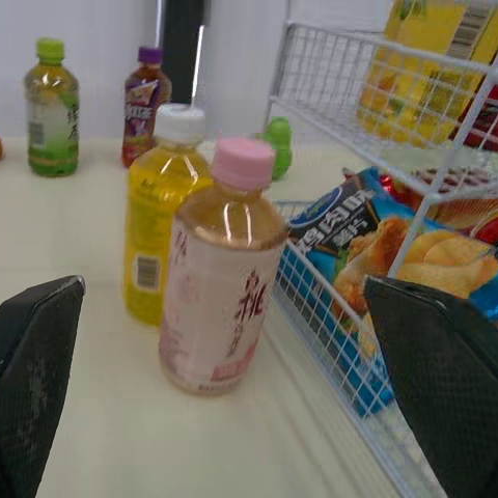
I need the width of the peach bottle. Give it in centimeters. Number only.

5.8

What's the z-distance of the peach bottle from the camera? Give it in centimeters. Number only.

20.8

